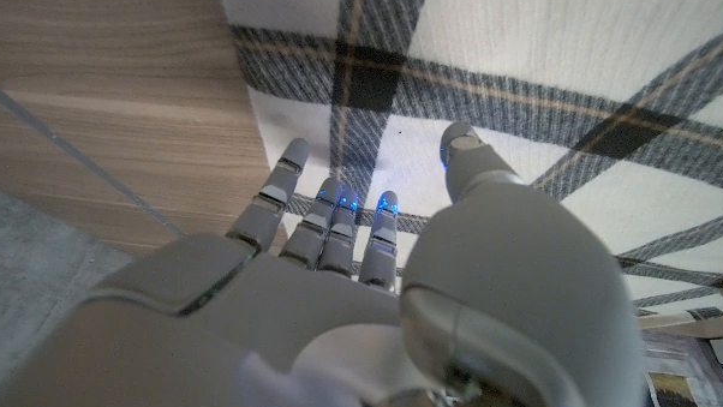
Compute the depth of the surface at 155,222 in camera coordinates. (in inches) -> 16.0 in
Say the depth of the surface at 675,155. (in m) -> 0.184 m
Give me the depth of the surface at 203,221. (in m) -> 0.377 m
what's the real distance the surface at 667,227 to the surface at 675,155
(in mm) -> 116 mm
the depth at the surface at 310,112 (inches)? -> 7.4 in
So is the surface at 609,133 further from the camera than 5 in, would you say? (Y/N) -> Y
